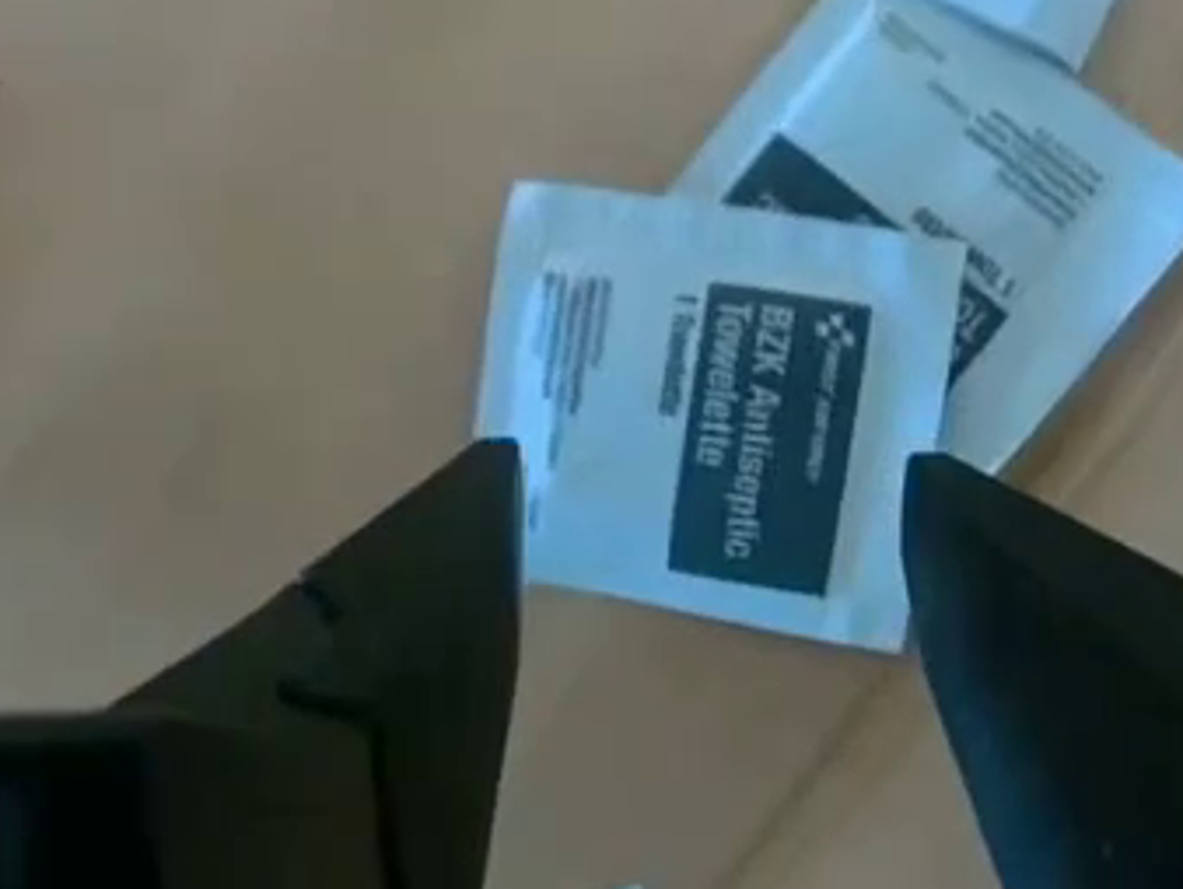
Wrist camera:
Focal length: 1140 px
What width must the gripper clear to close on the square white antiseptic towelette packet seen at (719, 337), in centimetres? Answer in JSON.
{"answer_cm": 5.7}
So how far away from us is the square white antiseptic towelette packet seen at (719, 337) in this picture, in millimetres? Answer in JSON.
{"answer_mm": 143}
